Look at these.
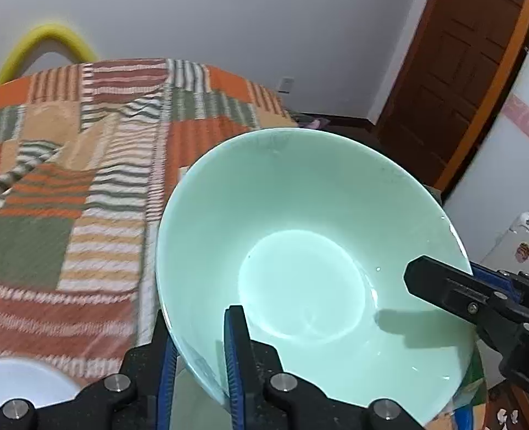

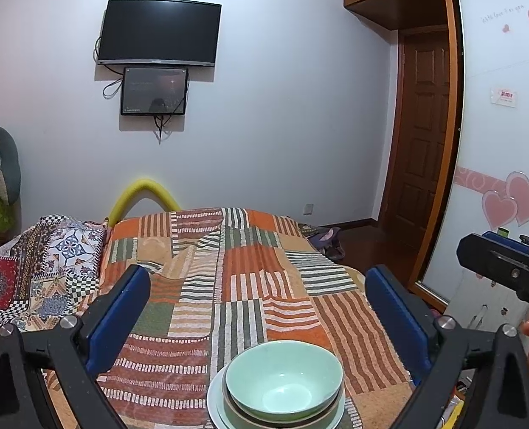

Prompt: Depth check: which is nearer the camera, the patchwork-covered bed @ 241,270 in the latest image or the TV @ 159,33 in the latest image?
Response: The patchwork-covered bed is closer.

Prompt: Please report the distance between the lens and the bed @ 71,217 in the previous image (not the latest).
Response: 35.1 centimeters from the camera.

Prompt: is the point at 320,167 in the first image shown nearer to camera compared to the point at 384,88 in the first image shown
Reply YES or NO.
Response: YES

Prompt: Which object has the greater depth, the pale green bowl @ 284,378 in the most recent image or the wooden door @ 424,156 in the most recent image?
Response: the wooden door

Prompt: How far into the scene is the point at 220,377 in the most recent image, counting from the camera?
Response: Somewhere near 34.1 centimeters.

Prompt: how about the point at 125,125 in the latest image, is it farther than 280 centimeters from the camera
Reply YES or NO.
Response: NO

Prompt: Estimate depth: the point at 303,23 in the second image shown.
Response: Estimated at 153.8 centimeters.

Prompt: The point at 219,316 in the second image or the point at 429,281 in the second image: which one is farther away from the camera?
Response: That's the point at 429,281 in the second image.

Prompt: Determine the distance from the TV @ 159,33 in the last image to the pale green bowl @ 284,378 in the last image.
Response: That's roughly 164.1 centimeters.

